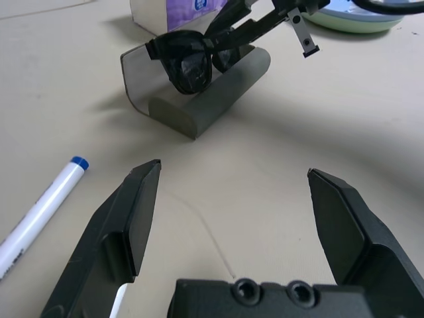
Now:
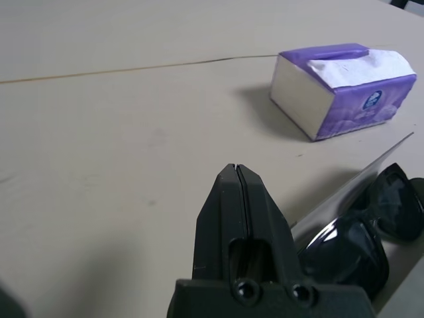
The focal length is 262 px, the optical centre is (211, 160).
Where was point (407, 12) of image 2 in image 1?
out of view
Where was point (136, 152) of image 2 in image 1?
[16, 71]
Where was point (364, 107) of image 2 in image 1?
[197, 8]
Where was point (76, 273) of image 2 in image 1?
out of view
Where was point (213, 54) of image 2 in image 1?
[80, 0]
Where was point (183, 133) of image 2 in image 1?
[59, 54]
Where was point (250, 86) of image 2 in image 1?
[116, 17]
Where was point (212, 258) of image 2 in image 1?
on the gripper
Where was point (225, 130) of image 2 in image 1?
[96, 47]
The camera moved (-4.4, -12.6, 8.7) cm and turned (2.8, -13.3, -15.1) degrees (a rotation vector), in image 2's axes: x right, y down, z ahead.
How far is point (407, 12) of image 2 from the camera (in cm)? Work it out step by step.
In image 1: out of view, so can't triangulate
Estimated depth ~ 60.8 cm
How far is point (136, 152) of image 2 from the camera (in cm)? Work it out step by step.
In image 1: (16, 71)
Lens distortion: small
Without the rotation = (16, 71) rotated by (-2.8, 13.3, 15.1) degrees = (123, 61)
Shift in y = 61 - 152 = -91 px
Pixels from centre = 61 - 160 = -99 px
Depth = (focal length * move down - pixels from centre * move ahead) / shift = (262 * (-12.6) - (-99) * 8.7) / (-91) = (-3301.2 - (-861.3)) / (-91) = -2439.9 / (-91) = 26.8 cm
